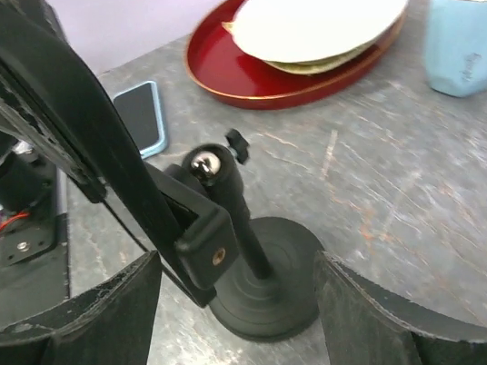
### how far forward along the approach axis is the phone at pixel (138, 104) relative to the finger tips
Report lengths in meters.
0.368 m ahead.

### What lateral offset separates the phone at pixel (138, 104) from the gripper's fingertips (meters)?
It's 0.145 m left.

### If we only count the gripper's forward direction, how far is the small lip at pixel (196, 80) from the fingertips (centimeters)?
Roughly 36.3 cm ahead of the tips.

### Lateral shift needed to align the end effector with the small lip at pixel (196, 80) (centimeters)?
My estimate is 5.7 cm left.

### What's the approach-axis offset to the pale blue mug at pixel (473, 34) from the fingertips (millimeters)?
About 235 mm.

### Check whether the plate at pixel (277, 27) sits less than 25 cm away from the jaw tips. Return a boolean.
False

